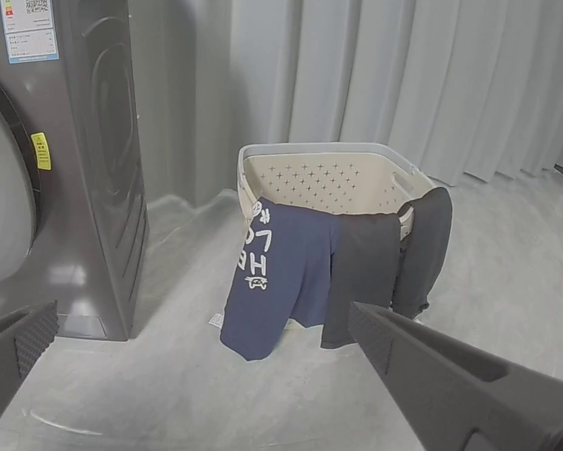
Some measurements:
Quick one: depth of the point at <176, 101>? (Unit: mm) 847
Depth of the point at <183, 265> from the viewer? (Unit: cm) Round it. 86
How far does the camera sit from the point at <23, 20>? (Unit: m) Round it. 0.22
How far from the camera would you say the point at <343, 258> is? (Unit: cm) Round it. 55
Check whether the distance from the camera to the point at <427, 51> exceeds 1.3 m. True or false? false
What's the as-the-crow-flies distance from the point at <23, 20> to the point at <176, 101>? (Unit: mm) 645
